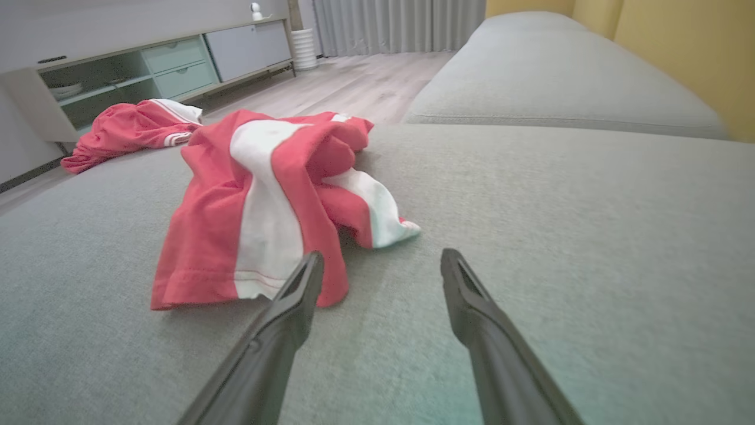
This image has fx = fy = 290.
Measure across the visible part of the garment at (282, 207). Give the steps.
True size ≈ 13.0 cm
Endpoints: (176, 210), (396, 205)
Size in pixels = √((396 - 176)² + (210 - 205)²) = 220 px
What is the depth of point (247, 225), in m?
0.163
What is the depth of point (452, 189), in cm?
23.8
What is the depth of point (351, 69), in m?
2.809
